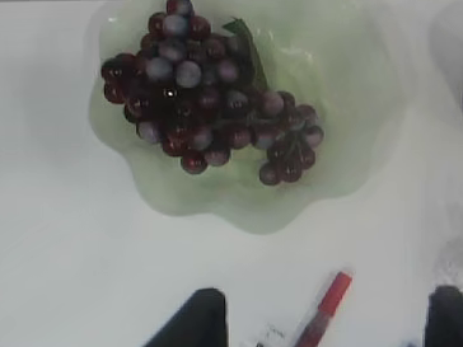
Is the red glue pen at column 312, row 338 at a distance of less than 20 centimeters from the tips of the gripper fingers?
No.

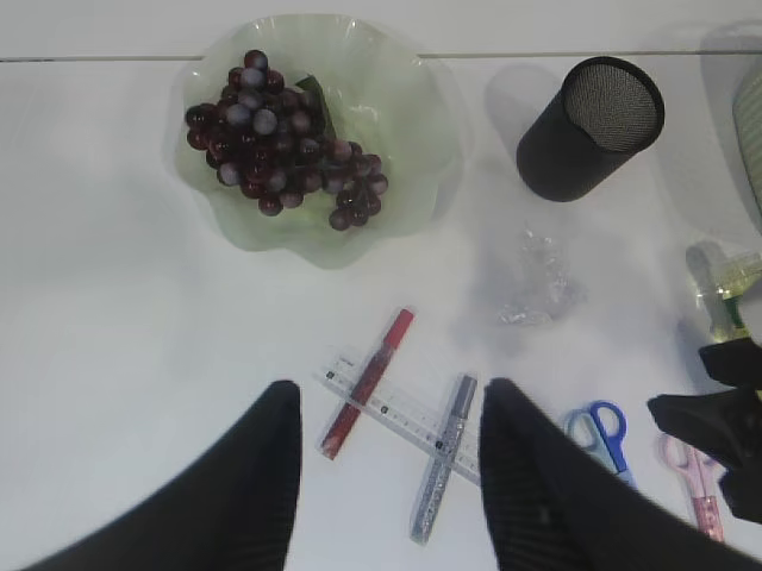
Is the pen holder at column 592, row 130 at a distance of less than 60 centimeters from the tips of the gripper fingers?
Yes.

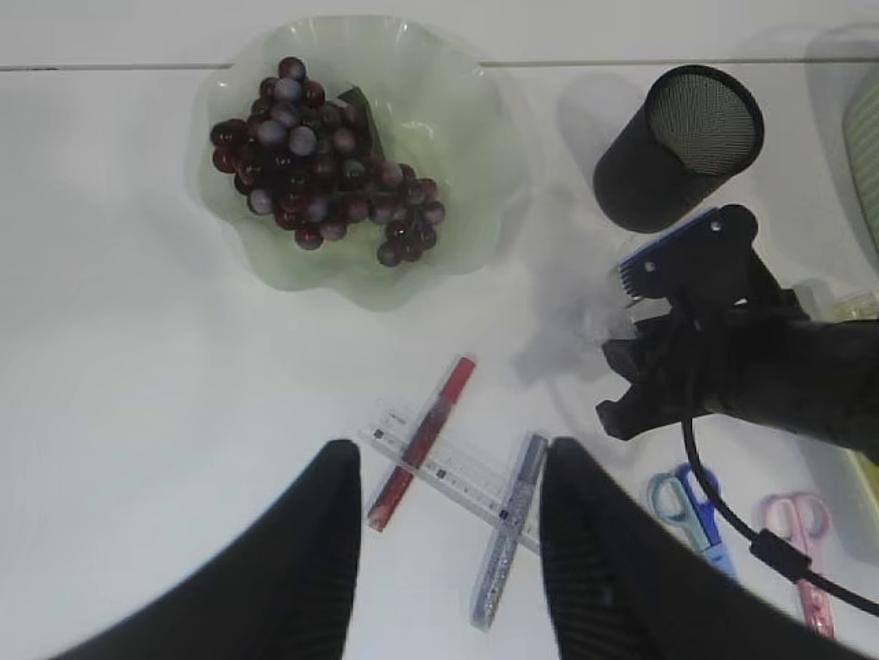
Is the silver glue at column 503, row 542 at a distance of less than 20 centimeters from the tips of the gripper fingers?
No.

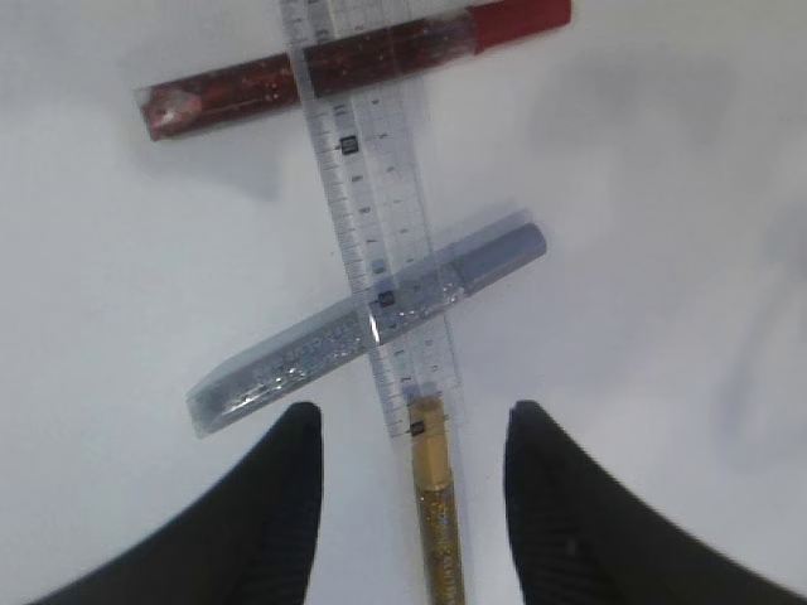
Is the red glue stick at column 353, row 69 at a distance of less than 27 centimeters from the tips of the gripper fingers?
Yes.

